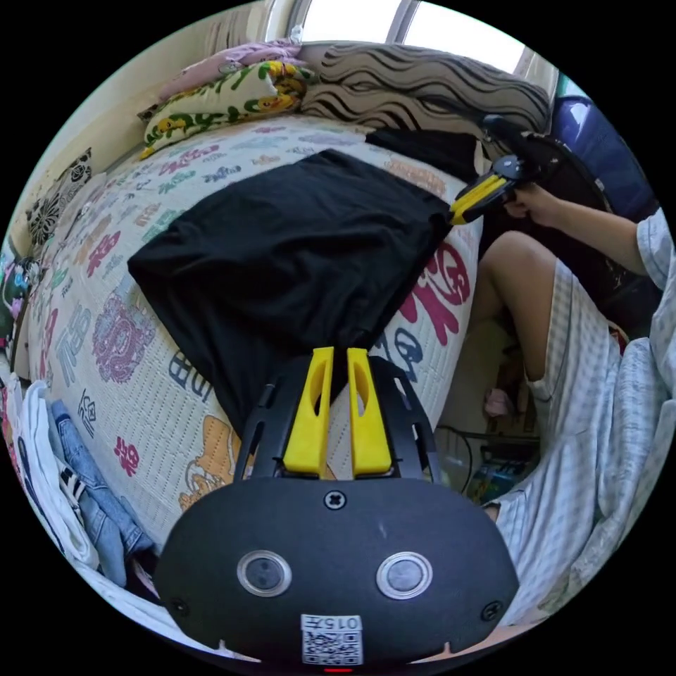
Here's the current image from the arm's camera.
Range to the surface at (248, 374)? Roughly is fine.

Approximately 7 inches

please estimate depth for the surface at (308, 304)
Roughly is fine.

Approximately 8 inches

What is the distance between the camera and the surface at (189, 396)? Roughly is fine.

Approximately 6 inches

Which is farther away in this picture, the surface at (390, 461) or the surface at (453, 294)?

The surface at (453, 294)

